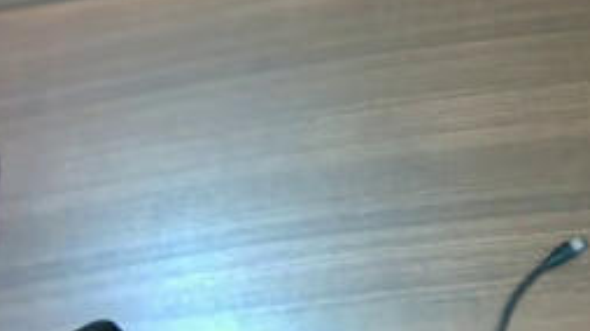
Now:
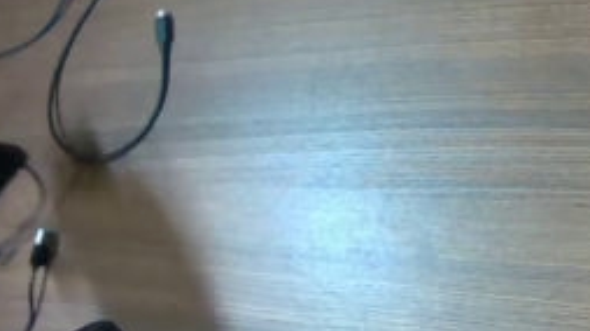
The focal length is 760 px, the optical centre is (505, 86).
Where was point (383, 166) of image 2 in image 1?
[236, 287]
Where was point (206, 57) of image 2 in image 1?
[36, 193]
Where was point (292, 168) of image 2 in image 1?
[138, 302]
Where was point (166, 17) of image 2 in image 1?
out of view
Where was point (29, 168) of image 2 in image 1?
out of view
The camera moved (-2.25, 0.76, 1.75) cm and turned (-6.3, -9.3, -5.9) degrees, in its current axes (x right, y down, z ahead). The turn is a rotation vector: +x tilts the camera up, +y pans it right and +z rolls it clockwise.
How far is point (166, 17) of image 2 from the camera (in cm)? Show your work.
Same point in image 1: out of view, so can't triangulate
Depth ≈ 65.4 cm
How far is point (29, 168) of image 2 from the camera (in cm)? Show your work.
Same point in image 1: out of view, so can't triangulate
Depth ≈ 64.9 cm
